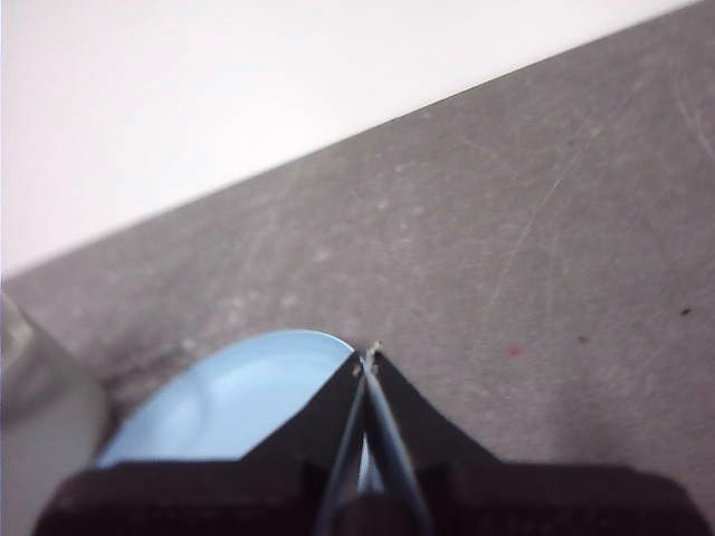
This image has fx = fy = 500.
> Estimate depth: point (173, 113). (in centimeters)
76.6
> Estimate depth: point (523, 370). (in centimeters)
27.8
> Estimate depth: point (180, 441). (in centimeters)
34.6
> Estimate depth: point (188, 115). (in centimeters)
76.7
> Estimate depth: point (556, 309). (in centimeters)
30.3
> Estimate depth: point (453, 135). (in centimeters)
59.6
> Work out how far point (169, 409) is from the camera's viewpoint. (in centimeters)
35.9
